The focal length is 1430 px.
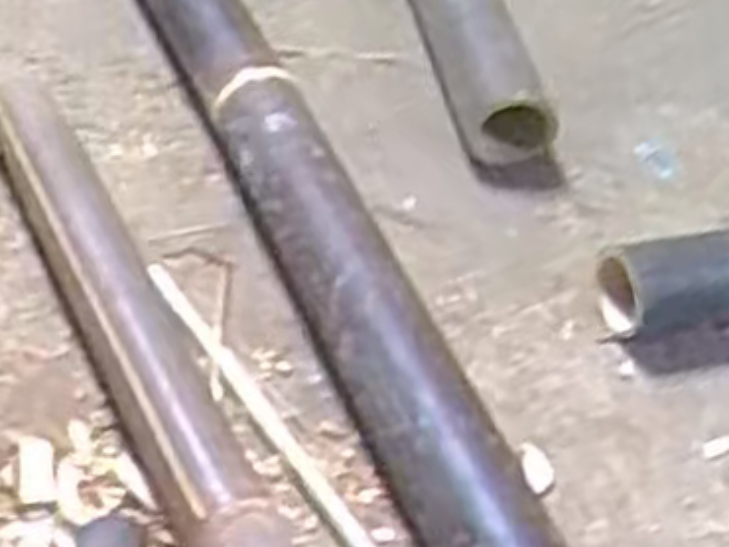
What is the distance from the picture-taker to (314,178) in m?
0.937

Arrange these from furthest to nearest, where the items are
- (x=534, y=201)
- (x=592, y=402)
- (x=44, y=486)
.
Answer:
1. (x=534, y=201)
2. (x=592, y=402)
3. (x=44, y=486)

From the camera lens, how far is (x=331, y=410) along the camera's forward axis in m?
0.883

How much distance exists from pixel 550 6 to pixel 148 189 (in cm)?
38.3

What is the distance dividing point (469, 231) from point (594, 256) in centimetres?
8.5

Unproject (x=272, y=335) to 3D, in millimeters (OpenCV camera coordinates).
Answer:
(-58, 39, 904)

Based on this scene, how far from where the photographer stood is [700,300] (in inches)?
35.80

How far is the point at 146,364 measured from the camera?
839 millimetres

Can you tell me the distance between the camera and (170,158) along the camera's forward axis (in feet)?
3.347

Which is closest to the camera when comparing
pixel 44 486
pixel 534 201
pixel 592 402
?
pixel 44 486

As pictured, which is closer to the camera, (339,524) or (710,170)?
(339,524)

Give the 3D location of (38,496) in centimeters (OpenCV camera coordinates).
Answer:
(-18.3, 12.6, 79.6)

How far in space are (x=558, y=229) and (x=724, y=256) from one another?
121 millimetres

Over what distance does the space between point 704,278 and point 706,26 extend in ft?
1.258

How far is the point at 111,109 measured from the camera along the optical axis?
1.054 m

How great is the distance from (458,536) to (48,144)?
1.397ft

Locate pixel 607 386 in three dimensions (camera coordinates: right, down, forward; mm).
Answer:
(151, 70, 911)

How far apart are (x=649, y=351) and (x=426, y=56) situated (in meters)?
0.319

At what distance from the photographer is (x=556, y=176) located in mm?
1023

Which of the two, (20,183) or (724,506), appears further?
(20,183)

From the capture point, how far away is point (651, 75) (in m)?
1.146

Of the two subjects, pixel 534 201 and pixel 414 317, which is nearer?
pixel 414 317

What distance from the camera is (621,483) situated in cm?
85.6
